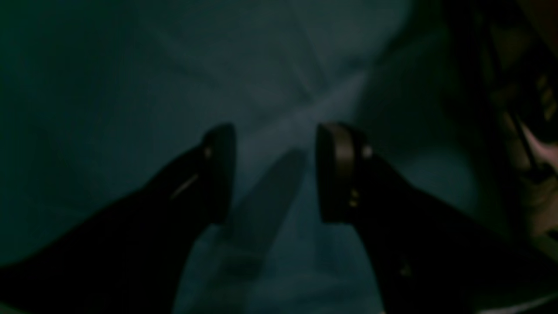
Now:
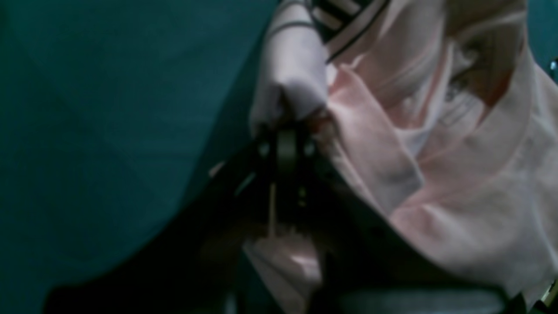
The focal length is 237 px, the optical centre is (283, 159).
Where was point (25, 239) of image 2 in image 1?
[124, 17]
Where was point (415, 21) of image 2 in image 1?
out of view
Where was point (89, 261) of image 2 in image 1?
[189, 61]
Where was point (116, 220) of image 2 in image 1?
[224, 16]
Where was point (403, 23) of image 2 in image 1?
out of view
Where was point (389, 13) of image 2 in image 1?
out of view
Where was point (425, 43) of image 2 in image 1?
out of view
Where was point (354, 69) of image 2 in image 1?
out of view
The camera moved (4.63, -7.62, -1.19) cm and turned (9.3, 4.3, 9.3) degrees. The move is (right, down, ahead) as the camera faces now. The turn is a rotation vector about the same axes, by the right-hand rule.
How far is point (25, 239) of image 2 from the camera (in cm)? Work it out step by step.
Match in image 1: (124, 17)
Lens distortion: too large to triangulate
Estimated depth ~ 12.1 cm
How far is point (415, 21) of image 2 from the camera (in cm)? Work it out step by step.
Match in image 1: out of view, so can't triangulate
Estimated depth ~ 12.9 cm
